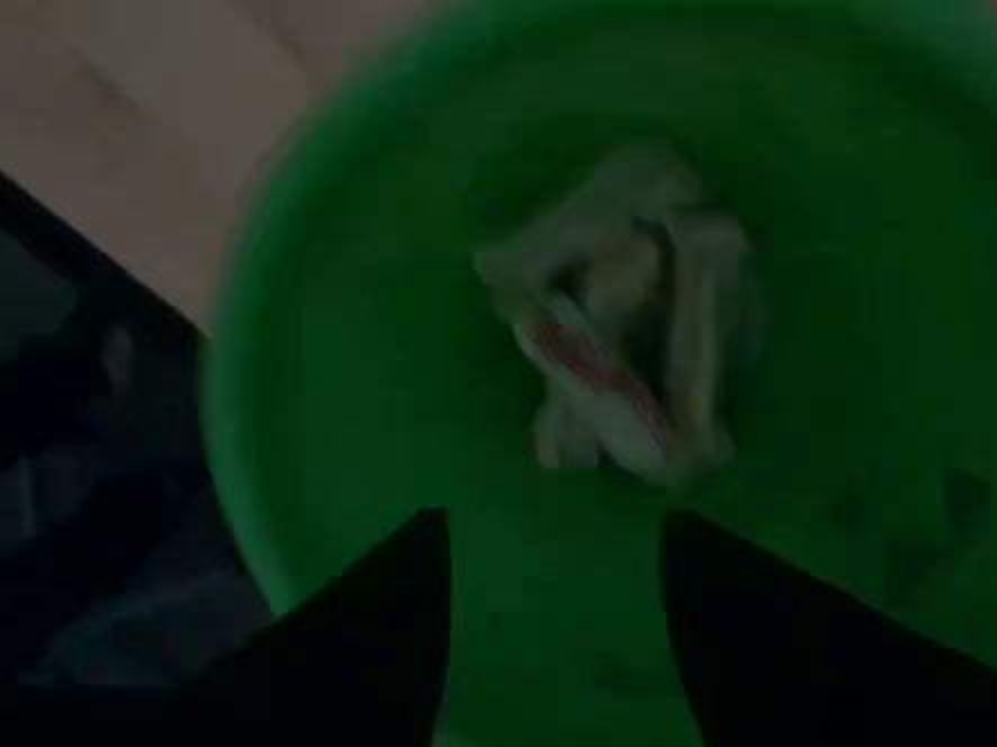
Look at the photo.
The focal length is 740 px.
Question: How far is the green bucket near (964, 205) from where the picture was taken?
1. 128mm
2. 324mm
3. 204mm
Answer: 1

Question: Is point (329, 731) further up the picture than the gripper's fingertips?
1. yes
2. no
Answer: 2

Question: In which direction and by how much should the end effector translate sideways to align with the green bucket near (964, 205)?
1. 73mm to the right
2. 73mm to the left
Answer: 1

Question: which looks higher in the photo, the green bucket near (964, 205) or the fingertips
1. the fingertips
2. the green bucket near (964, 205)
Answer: 2

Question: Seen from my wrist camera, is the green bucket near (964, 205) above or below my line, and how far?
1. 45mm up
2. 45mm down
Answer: 1

